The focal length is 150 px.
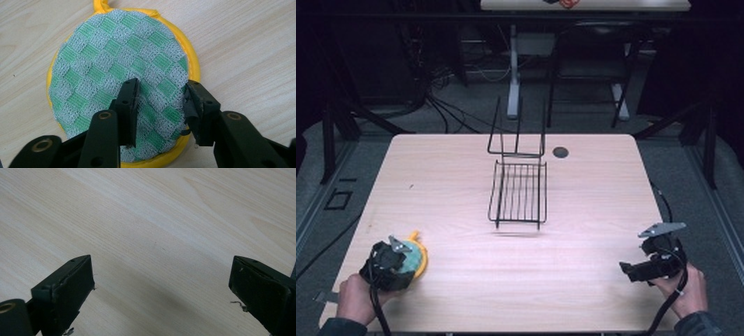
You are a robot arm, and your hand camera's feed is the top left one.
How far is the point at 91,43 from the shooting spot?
11.3 cm

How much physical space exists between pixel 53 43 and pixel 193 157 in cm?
16.4

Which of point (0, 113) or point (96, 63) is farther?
point (0, 113)

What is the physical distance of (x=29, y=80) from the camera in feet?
0.48

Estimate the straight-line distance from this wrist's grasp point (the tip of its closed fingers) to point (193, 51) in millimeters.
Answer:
41

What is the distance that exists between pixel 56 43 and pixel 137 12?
8.8cm

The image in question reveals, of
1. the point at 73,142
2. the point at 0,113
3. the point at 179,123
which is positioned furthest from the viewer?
the point at 0,113

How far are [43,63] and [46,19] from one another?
0.04m

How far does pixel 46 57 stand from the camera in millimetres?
147

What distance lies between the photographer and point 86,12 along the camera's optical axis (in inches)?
5.69

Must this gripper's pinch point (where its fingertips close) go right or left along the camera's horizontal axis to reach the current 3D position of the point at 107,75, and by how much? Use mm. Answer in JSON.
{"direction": "left", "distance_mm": 39}

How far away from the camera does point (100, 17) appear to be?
116 millimetres

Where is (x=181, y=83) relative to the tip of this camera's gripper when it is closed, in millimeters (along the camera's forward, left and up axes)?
(-19, -11, 8)

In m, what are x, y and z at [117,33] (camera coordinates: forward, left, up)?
(0.113, 0.023, 0.038)

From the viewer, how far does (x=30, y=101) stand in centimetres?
14.6

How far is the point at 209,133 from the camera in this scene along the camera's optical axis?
0.07m

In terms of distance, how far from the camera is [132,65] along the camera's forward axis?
0.11 m

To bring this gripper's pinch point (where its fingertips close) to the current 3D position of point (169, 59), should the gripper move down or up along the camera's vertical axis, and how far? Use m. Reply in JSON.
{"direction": "up", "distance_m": 0.024}

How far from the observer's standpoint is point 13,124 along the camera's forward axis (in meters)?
0.15

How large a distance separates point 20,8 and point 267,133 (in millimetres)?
254

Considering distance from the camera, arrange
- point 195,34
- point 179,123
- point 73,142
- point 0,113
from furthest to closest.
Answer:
point 0,113 → point 195,34 → point 179,123 → point 73,142

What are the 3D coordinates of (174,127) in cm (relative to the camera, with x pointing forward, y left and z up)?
(10.5, -1.9, -3.0)

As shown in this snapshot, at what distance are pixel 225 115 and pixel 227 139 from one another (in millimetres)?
13

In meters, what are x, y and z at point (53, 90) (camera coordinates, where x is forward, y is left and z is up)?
(0.115, 0.072, -0.005)

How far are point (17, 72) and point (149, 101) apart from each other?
0.469 ft

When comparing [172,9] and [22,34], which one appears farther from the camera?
[22,34]

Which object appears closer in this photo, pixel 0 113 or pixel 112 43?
pixel 112 43
